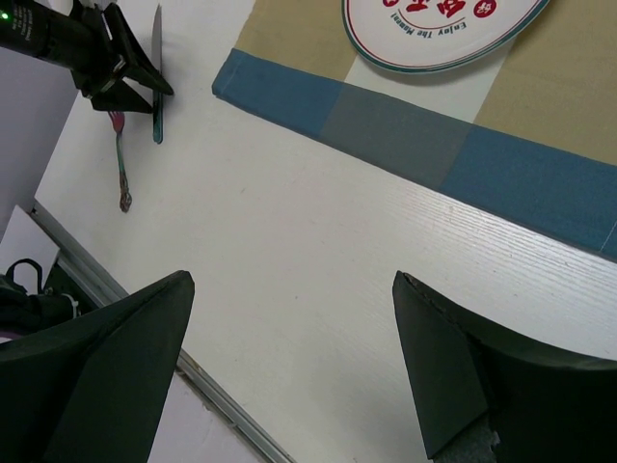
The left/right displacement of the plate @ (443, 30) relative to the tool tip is 131 mm to the right.
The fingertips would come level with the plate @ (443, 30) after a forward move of 291 mm.
